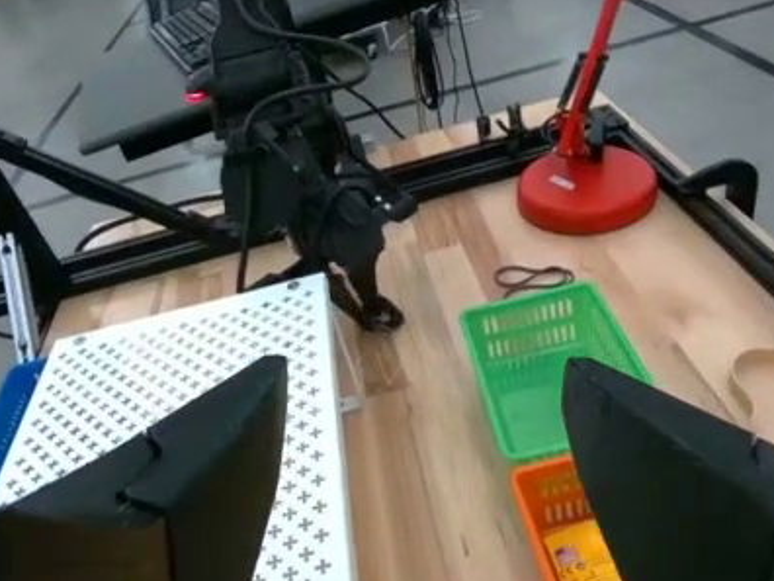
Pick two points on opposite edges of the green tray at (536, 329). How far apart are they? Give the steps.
Actual size ≈ 12.8 cm
Edges: (481, 392), (629, 342)
Size in pixels = √((629 - 481)² + (392 - 342)²) = 156 px
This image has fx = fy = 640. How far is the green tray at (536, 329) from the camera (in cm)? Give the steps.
Distance = focal length · actual size / size in pixels = 640 · 12.8 / 156 = 52.5 cm
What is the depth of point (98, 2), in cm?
492.6
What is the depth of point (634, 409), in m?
0.083
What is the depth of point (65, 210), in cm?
306.8
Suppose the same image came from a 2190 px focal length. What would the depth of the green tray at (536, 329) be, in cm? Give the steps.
Distance = focal length · actual size / size in pixels = 2190 · 12.8 / 156 = 179.7 cm
